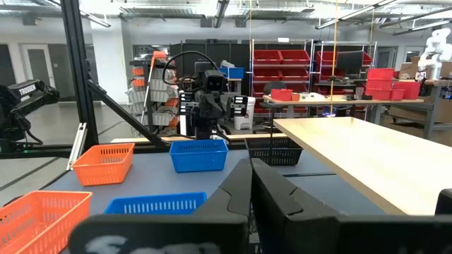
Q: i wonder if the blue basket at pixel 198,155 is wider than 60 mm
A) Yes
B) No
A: A
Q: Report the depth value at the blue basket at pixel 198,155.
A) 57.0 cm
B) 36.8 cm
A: A
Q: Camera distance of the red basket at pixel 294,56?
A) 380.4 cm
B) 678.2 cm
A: A
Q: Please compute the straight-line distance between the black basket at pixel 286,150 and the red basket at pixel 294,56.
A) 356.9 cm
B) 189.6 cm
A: A
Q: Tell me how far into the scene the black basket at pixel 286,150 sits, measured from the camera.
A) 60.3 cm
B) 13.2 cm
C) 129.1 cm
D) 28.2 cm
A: A
